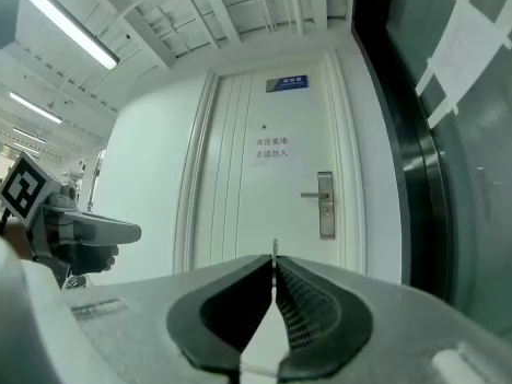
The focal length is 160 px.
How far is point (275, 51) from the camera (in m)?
1.184
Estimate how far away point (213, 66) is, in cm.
131.7
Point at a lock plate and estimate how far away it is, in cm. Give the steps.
Location: (324, 202)
Edges: (324, 172), (327, 237)
Span in pixels = sqrt((327 - 324)**2 + (237 - 172)**2) = 65 px
Actual span ~ 31.6 cm
Distance from the camera = focal length * actual span / span in pixels = 160 * 31.6 / 65 = 77.8 cm
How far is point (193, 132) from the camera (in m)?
1.074
